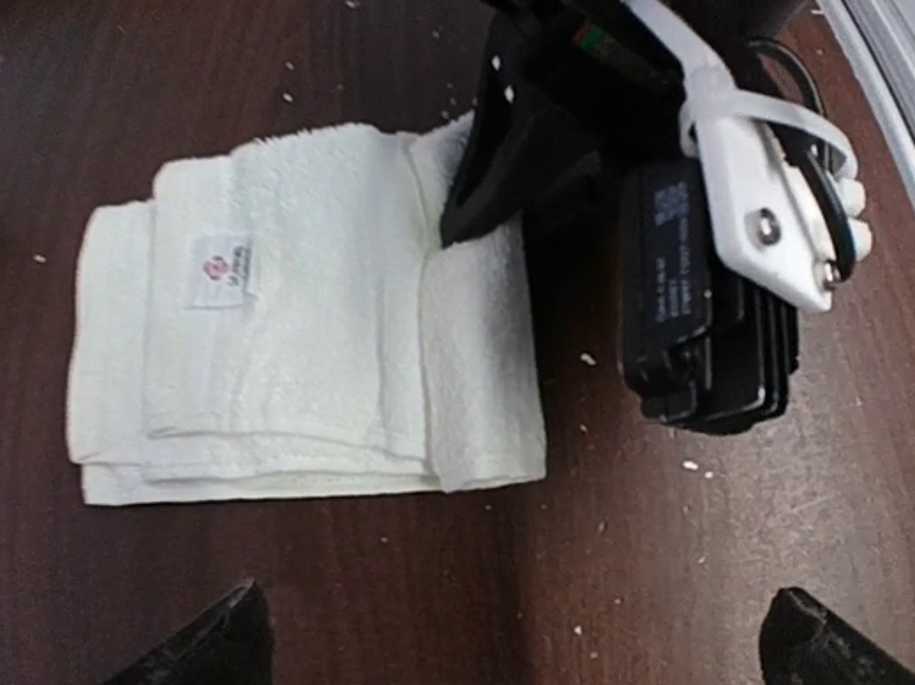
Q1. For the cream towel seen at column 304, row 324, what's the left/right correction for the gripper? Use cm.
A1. 7.3 centimetres to the left

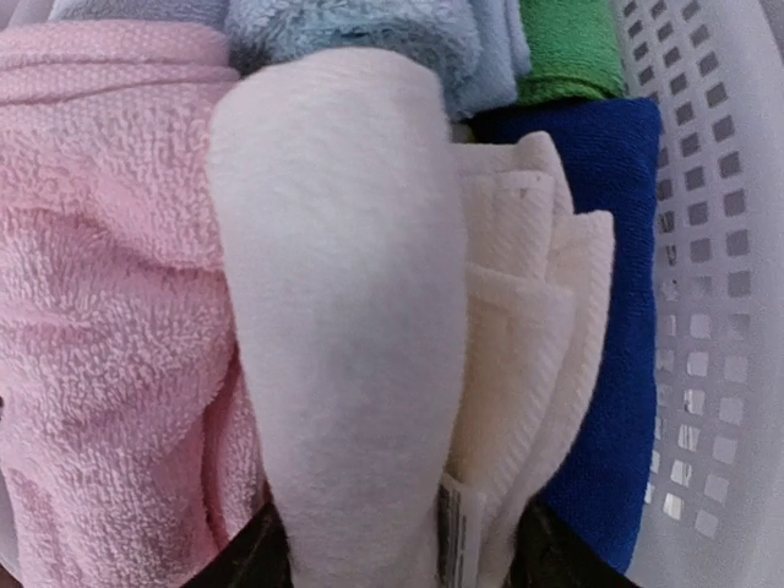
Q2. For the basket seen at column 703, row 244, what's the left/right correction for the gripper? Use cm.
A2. 8.0 centimetres to the right

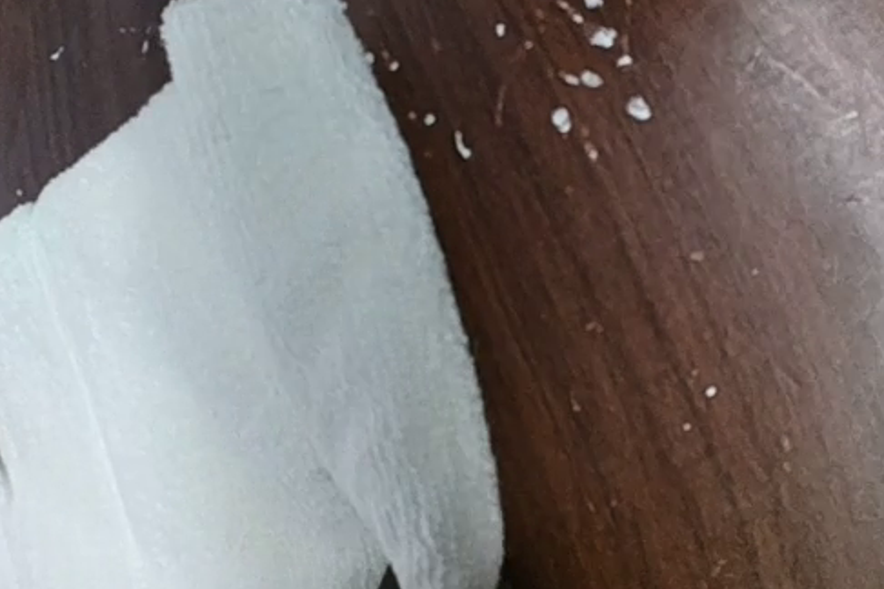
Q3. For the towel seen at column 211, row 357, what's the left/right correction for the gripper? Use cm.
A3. 4.4 centimetres to the left

